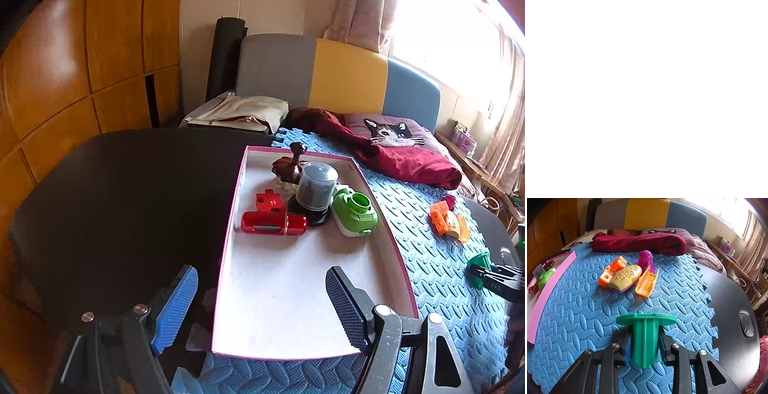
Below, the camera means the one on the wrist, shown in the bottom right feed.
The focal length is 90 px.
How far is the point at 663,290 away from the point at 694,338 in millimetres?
106

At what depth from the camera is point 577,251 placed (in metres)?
0.263

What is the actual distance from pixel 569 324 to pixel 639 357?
0.128 metres

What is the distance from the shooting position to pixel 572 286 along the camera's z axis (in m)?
0.158

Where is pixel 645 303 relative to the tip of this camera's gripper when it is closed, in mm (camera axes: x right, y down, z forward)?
(-1, -36, 27)

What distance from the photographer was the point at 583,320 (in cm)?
12.4

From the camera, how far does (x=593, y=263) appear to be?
0.208 metres

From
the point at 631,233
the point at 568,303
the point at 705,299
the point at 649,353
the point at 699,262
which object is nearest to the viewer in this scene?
the point at 649,353

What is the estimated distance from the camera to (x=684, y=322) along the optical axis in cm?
14.4

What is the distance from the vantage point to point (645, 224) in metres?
0.598

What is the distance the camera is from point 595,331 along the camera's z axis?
0.388 ft

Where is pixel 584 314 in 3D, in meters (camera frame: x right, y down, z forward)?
(-0.102, 0.018, 0.130)

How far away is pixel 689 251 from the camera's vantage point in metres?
0.392

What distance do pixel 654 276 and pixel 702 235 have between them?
88.7 centimetres

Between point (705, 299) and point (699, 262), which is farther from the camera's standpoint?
point (699, 262)

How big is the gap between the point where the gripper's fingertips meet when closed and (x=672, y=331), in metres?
0.040

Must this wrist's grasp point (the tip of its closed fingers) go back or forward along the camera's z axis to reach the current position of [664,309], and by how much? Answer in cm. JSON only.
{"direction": "forward", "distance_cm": 2.6}

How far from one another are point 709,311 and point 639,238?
266 millimetres

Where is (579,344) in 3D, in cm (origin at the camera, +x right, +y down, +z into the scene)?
(-9.8, 6.2, 10.2)

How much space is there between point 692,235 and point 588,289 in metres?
0.857

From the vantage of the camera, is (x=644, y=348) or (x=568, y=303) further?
(x=568, y=303)

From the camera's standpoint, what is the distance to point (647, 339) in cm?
8.8

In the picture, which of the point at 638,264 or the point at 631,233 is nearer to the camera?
the point at 638,264

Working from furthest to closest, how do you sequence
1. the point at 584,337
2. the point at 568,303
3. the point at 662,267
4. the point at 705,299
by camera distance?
the point at 662,267
the point at 705,299
the point at 568,303
the point at 584,337

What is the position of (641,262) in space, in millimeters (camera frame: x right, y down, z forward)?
(-9, -86, 182)

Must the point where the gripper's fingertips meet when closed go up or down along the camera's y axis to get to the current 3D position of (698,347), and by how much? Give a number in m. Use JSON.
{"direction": "down", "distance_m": 0.036}

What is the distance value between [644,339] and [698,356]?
0.055 metres
